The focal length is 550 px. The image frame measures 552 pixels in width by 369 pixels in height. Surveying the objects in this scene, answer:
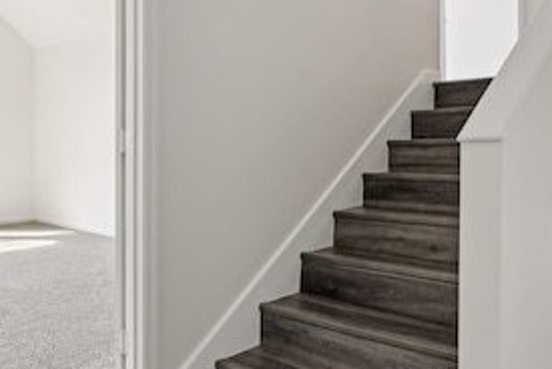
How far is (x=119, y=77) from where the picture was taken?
6.94ft

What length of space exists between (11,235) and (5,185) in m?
1.12

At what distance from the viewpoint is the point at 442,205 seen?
2.73 metres

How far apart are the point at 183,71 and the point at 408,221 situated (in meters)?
1.22

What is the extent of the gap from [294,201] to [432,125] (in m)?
1.17

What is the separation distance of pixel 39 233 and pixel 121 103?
17.2 ft

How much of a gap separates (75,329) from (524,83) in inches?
110

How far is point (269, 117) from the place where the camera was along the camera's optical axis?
2.59 metres

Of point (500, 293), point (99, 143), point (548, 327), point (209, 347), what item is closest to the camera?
point (500, 293)

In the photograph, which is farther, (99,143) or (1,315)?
(99,143)

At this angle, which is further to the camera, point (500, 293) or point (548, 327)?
point (548, 327)

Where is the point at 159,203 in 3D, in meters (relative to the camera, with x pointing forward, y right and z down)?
(2.13, -0.43, 0.07)

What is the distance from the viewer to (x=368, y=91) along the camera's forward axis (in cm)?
319

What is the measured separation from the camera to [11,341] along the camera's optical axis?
10.3ft

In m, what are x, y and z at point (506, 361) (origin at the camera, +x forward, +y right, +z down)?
(1.67, 0.71, 0.54)

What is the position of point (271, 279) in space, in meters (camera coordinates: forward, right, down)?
(2.59, -0.01, 0.44)

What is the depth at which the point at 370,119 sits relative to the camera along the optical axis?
3213 mm

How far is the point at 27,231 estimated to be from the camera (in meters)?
6.98

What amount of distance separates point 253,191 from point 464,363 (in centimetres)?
119

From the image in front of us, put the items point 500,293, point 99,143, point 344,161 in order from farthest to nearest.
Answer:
1. point 99,143
2. point 344,161
3. point 500,293

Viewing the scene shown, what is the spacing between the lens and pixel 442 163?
303 cm

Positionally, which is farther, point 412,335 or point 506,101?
point 412,335

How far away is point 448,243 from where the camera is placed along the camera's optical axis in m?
2.41
